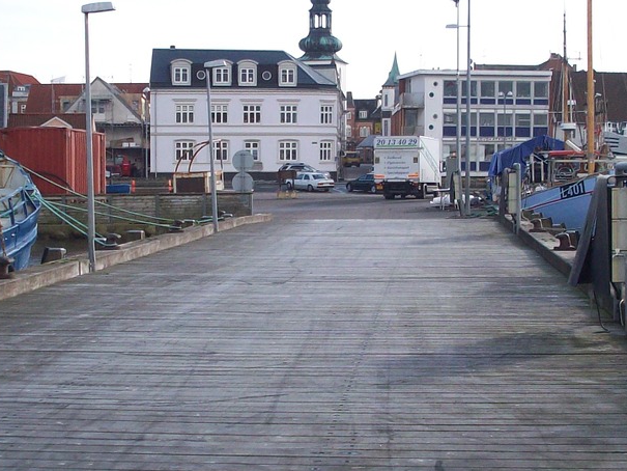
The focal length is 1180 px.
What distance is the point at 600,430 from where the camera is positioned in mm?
7058

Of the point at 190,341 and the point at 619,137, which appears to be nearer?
the point at 190,341

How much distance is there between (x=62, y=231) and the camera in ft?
156

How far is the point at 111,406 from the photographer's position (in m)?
7.73

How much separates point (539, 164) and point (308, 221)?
11978 millimetres

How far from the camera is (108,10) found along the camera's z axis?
17714 mm

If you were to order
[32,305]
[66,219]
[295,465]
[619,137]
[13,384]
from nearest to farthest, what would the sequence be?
1. [295,465]
2. [13,384]
3. [32,305]
4. [66,219]
5. [619,137]

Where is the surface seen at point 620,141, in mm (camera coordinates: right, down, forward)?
(10475, -3190, 40965)

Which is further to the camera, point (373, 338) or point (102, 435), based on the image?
point (373, 338)

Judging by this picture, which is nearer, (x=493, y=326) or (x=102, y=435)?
(x=102, y=435)

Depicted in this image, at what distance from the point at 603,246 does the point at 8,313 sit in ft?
19.9

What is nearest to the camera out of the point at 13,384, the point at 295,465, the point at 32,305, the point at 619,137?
the point at 295,465

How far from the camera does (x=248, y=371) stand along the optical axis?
9.02 meters

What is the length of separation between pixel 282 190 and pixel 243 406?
66.9 metres

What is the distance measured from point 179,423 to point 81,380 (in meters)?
1.66

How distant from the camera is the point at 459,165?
4920 cm

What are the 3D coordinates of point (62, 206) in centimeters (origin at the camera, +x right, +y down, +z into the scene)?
(-867, -98, 4055)

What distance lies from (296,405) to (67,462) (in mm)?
1948

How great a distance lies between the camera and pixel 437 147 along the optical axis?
69270 millimetres

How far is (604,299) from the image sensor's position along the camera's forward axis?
11.7 metres

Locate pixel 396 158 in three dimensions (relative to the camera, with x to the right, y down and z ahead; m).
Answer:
(4.32, -4.02, 62.14)

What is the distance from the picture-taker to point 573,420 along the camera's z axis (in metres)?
7.30

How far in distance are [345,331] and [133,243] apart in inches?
383
